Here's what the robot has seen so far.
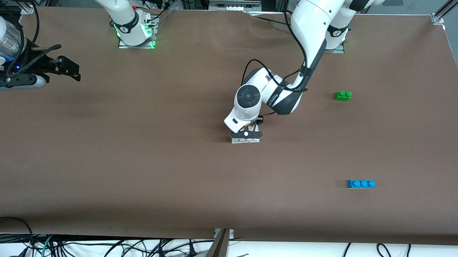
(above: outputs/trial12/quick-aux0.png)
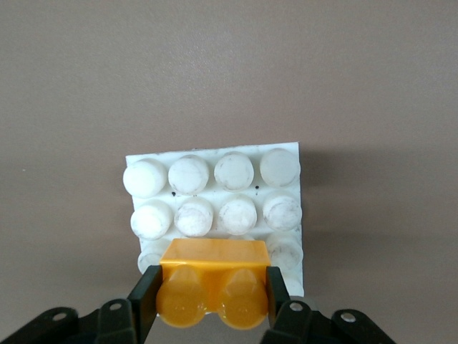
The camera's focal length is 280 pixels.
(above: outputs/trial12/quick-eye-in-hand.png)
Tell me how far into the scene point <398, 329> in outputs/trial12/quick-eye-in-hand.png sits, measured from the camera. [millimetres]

240

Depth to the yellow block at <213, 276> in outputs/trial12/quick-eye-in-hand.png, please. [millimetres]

151

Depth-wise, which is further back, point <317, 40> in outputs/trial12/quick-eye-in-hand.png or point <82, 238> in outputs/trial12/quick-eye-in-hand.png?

point <82, 238> in outputs/trial12/quick-eye-in-hand.png

